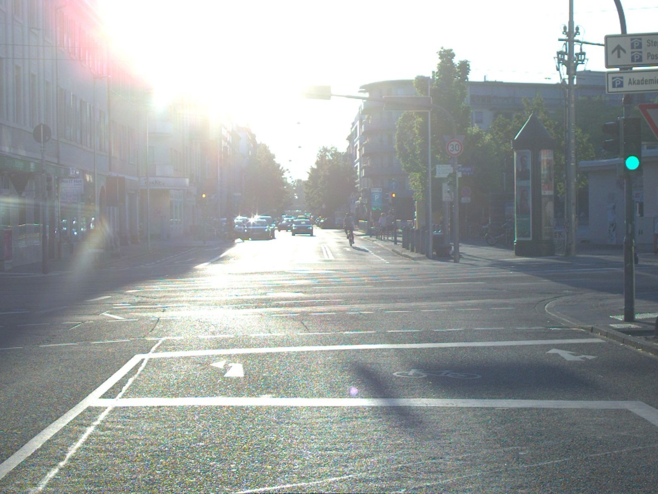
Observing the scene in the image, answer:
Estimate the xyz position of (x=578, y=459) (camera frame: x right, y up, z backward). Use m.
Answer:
(1.64, -1.39, -9.28)

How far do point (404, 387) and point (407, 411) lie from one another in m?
1.82

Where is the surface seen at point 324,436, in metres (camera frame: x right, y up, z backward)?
(-0.03, -1.36, -10.15)

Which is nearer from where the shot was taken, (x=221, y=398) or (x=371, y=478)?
(x=371, y=478)

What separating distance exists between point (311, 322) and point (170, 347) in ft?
17.0

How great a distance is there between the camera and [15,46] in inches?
1859

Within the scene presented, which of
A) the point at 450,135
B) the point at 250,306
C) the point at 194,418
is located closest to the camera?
the point at 194,418

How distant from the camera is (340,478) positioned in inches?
337

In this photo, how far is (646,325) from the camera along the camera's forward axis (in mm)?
20189

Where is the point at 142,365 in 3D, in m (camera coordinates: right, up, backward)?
(-1.98, -1.26, -14.99)

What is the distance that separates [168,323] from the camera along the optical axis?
20.8 meters

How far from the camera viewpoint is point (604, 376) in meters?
14.3

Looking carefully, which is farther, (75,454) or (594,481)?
(75,454)

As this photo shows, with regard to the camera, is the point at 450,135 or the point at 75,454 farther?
the point at 450,135

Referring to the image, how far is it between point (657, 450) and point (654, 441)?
380 millimetres

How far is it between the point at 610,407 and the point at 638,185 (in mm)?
54456

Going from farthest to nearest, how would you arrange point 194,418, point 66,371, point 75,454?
point 66,371, point 194,418, point 75,454

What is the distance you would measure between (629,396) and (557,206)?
135ft

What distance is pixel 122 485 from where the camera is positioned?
820cm

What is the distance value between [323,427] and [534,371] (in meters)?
4.64

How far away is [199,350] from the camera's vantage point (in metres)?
16.3

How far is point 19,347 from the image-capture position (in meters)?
17.5

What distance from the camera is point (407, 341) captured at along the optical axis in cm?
1807
